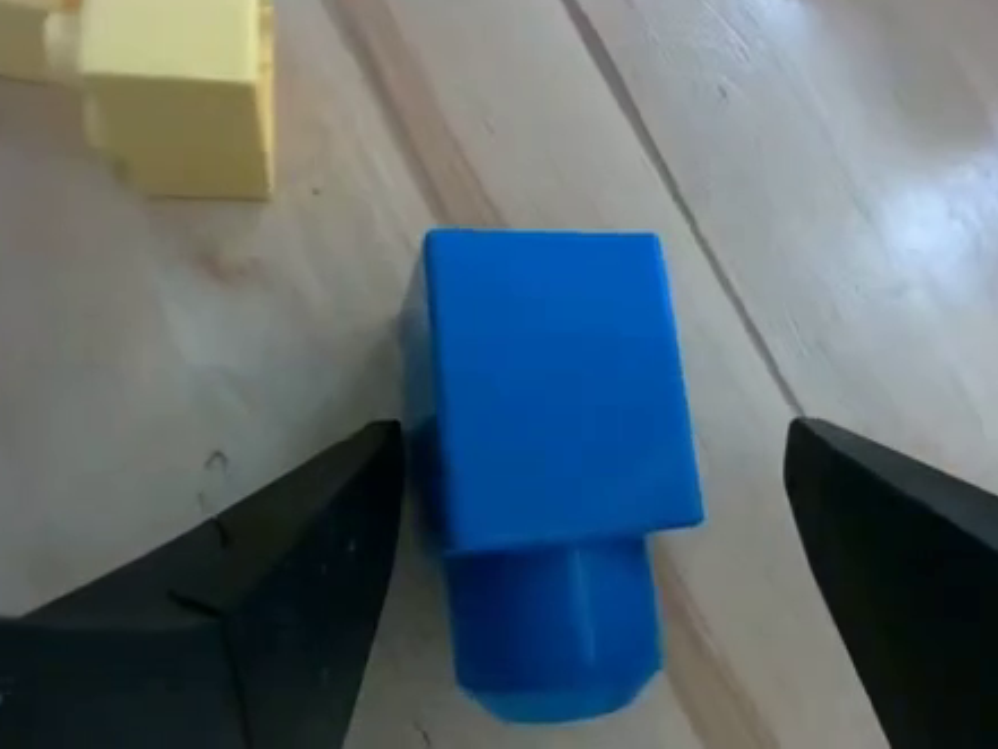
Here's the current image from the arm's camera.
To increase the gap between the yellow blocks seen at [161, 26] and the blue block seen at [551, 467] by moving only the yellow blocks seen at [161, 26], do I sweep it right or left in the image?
Left
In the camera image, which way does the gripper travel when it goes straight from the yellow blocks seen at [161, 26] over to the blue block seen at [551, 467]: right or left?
Right
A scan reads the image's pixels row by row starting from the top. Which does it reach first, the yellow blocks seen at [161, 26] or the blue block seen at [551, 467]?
The yellow blocks
